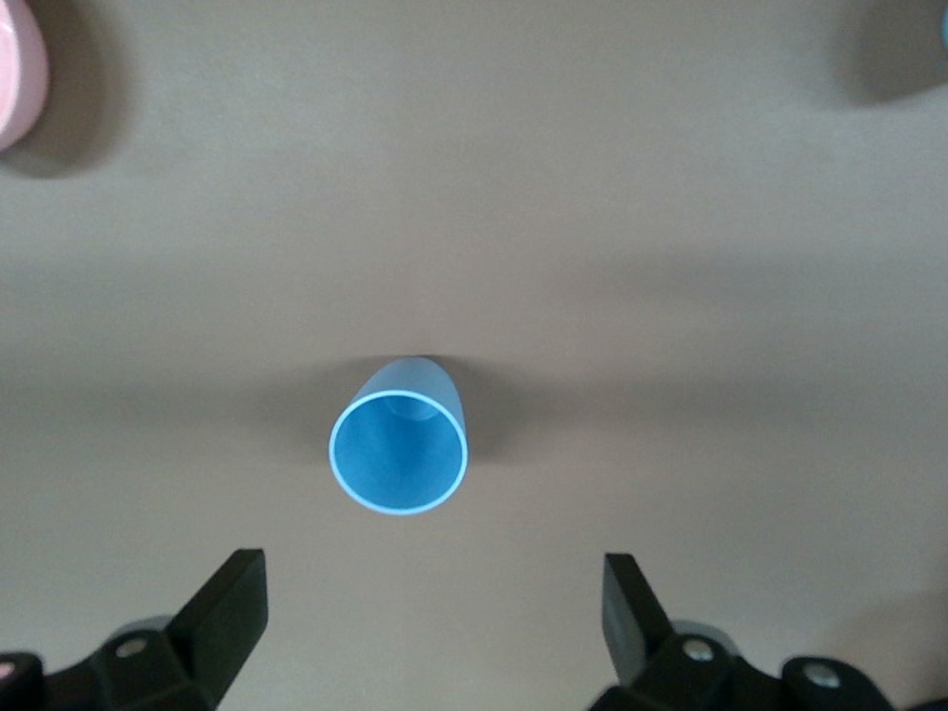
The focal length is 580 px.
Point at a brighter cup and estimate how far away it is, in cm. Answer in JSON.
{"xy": [400, 440], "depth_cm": 41.0}
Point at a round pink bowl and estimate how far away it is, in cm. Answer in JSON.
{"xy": [27, 40], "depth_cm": 32.5}
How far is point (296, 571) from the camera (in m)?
0.482
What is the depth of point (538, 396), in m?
0.428
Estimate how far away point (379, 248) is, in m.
0.397
